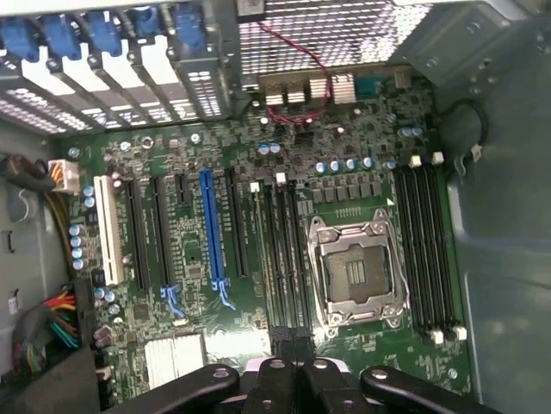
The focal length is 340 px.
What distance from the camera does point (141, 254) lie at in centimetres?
27.8

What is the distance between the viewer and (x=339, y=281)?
288 millimetres

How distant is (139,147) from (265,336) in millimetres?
192

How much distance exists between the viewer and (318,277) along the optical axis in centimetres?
28.9

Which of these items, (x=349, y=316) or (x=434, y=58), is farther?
(x=349, y=316)

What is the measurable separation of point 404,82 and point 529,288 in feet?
0.583

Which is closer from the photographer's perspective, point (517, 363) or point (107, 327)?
point (517, 363)

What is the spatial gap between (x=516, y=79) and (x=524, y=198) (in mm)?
76

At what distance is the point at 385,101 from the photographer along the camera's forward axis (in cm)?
30.0

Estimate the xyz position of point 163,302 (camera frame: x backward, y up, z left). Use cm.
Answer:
(-28.1, -7.6, 9.3)

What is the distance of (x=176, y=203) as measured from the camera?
28.4cm

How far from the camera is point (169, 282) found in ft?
0.892

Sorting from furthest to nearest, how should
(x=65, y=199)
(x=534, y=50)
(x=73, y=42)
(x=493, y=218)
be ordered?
(x=65, y=199) → (x=493, y=218) → (x=534, y=50) → (x=73, y=42)

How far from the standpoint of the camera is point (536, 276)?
21.8 centimetres

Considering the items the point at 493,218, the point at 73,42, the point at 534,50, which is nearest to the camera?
the point at 73,42

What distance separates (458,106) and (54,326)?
0.340 meters

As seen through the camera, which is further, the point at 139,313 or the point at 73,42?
the point at 139,313

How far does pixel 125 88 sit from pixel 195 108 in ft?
0.190

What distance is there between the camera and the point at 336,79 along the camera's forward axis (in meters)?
0.267

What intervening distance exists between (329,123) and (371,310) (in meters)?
0.164

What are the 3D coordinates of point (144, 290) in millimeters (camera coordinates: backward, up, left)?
(-272, -64, 105)

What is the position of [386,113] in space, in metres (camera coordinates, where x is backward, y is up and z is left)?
(-0.300, 0.087, -0.099)

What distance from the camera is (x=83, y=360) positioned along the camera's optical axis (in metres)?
0.240
